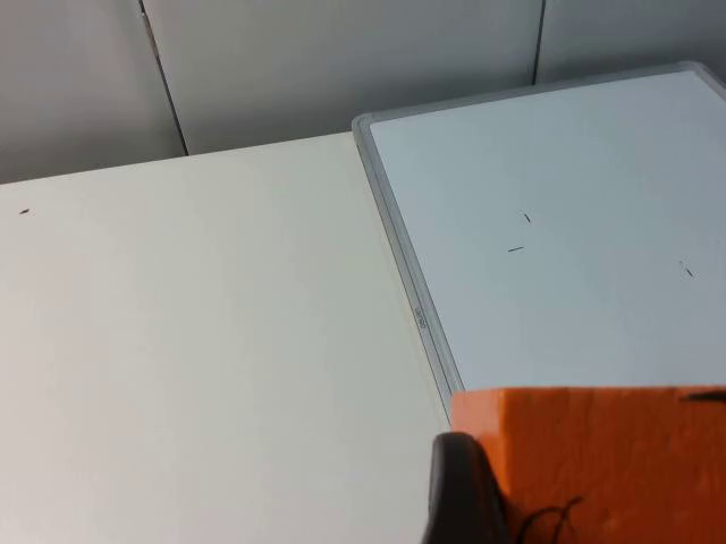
Guess how far the table at (204, 339) is from the lens. Report lengths in inches. Roughly is fine.
approx. 22 inches
what depth is pixel (380, 132) at
Report lengths in inches. Roughly is fine.
approx. 28 inches
Tell me how far into the scene pixel (50, 384) sits, measured from the camera. Report lengths in inches. Roughly is fine.
approx. 21 inches
Given 7.3 inches, is the orange cube at (602, 465) nearer the camera than that? True or false?
true
Could you estimate how far pixel (667, 204) is from the camera? Report lengths in inches. Roughly is fine.
approx. 24 inches
Which is the far one, pixel (9, 36) or pixel (589, 40)?
pixel (589, 40)
How do pixel (456, 285) and pixel (410, 468) compare, which is closer to the camera?
pixel (410, 468)
